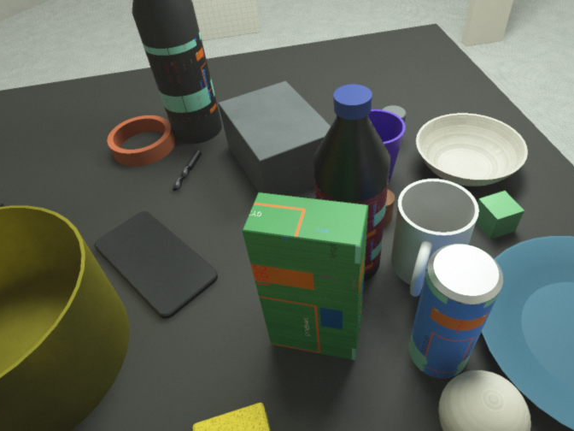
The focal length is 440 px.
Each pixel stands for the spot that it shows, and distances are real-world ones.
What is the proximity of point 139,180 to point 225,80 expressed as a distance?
271 millimetres

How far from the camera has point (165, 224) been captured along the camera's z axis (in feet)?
1.84

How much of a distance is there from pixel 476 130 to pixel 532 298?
258 mm

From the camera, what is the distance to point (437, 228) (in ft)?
1.60

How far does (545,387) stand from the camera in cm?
36.7

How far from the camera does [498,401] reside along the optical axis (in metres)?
0.31

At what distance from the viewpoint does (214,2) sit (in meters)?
2.51

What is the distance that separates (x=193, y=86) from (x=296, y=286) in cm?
37.5

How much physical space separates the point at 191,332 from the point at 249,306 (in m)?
0.06

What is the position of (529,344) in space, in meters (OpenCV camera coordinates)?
(0.227, 0.121, 0.403)

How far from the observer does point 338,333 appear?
15.06 inches

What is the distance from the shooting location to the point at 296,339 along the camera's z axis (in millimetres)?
412

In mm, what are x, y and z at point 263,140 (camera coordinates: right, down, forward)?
(-28, -91, 537)

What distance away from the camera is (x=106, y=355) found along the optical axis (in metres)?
0.41

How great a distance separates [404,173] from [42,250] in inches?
17.33

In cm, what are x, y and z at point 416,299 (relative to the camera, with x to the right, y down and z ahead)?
(13.4, 8.8, 45.2)

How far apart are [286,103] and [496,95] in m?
0.35

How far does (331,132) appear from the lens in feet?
1.19
